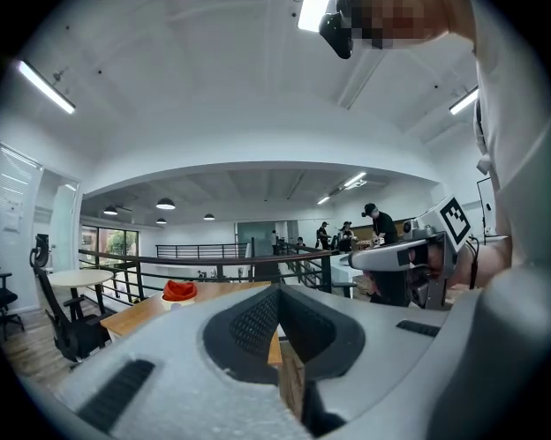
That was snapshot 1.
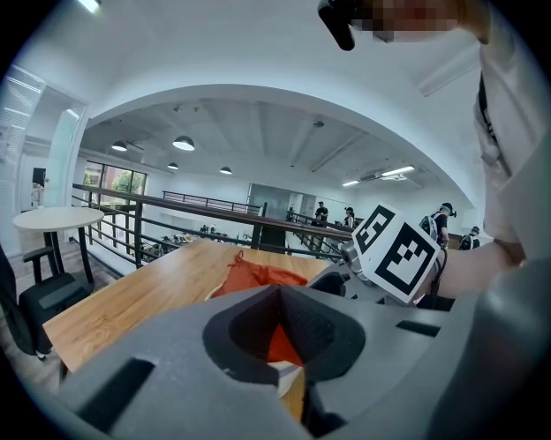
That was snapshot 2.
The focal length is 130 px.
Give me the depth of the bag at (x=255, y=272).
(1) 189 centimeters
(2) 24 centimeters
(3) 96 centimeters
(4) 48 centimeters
2
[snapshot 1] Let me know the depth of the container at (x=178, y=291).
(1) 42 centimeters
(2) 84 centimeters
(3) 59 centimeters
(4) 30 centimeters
3
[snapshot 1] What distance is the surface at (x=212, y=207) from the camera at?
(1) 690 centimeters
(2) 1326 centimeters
1
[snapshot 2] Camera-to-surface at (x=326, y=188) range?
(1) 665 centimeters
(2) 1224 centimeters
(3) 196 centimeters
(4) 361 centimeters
1
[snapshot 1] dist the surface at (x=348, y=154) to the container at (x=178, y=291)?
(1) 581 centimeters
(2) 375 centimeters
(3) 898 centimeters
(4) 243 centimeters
4
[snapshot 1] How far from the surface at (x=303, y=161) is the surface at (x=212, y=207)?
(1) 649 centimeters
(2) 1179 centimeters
1
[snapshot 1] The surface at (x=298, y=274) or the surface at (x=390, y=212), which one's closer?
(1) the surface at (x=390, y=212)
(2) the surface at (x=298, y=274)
2
